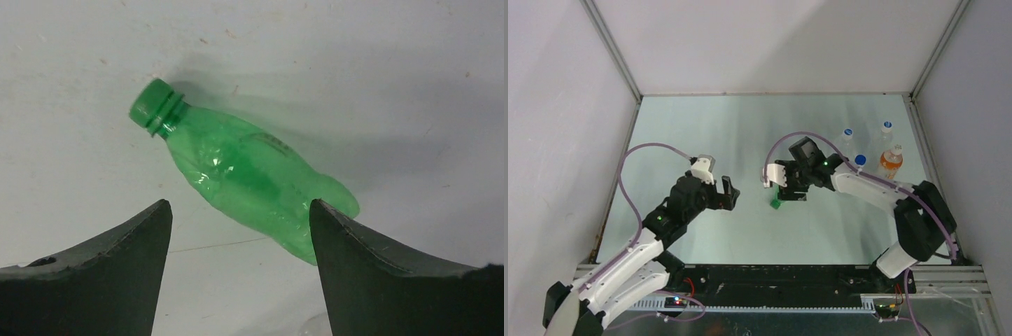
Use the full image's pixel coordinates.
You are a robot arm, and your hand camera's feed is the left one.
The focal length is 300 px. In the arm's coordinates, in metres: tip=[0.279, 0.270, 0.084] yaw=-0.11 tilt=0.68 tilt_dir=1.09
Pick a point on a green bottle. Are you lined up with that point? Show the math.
Green bottle: at (249, 175)
Where the gripper would land, going straight down: (224, 186)
Gap right in the image ≈ 0.014 m
Gap up in the image ≈ 0.006 m
Image right, in the arm's axes = (cos(yaw), sin(yaw)) = (cos(-0.11), sin(-0.11)) = (0.994, -0.110)
Image up, in the arm's axes = (-sin(yaw), cos(yaw)) = (0.110, 0.994)
Move = gap right · image right + gap up · image up = 0.014 · (0.994, -0.110) + 0.006 · (0.110, 0.994) = (0.015, 0.004) m
Target = tip + move = (0.279, 0.270) + (0.015, 0.004) = (0.294, 0.274) m
Distance to move = √(0.015² + 0.004²) = 0.016 m
Lined up (within 0.02 m)? 0.016 < 0.02, so yes
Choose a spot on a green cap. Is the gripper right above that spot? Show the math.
Green cap: at (150, 101)
Where the gripper would land, going straight down: (224, 186)
Gap right in the image ≈ -0.038 m
Gap up in the image ≈ 0.048 m
Image right, in the arm's axes = (cos(yaw), sin(yaw)) = (cos(-0.11), sin(-0.11)) = (0.994, -0.110)
Image up, in the arm's axes = (-sin(yaw), cos(yaw)) = (0.110, 0.994)
Move = gap right · image right + gap up · image up = -0.038 · (0.994, -0.110) + 0.048 · (0.110, 0.994) = (-0.032, 0.052) m
Target = tip + move = (0.279, 0.270) + (-0.032, 0.052) = (0.247, 0.322) m
Distance to move = √((-0.032)² + 0.052²) = 0.061 m
Lined up (within 0.02 m)? 0.061 ≥ 0.02, so no
